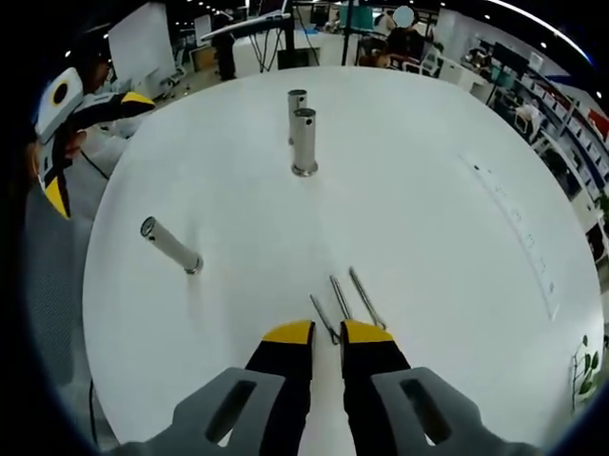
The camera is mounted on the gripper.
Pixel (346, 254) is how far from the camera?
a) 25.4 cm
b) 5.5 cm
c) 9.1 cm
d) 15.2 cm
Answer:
d
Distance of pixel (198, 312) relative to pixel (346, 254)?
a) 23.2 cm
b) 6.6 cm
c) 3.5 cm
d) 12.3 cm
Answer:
d
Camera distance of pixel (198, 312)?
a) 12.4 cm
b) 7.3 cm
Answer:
a
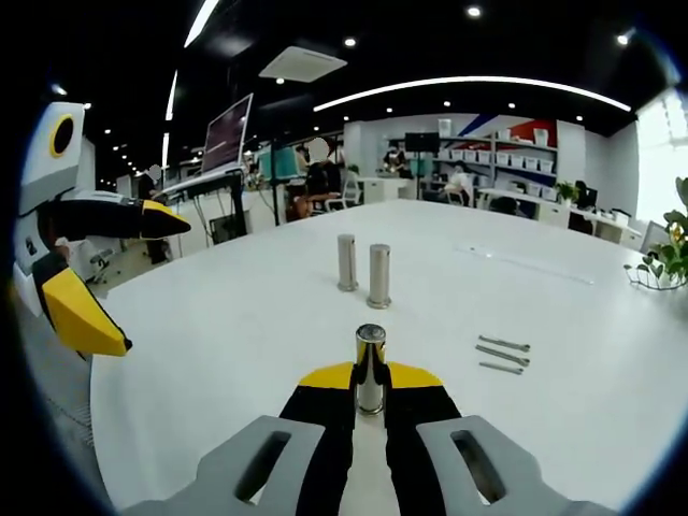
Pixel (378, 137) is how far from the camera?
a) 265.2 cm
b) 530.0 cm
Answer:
b
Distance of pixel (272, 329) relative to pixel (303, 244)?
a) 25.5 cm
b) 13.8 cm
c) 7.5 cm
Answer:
a
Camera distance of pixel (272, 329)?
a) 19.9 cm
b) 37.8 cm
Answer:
a
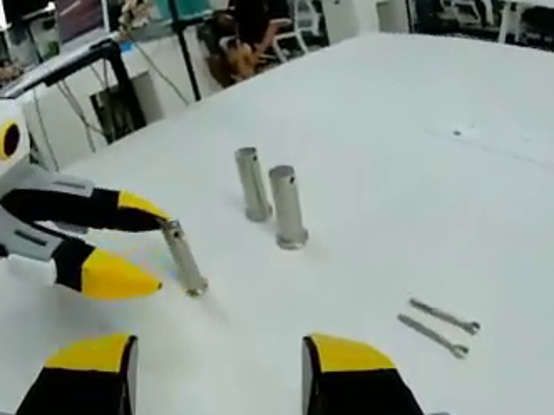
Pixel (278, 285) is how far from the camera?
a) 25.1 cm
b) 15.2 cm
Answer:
a
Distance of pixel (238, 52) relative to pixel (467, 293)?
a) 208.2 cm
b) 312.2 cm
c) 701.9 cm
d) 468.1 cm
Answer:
a
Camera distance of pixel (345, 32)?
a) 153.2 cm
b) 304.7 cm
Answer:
b
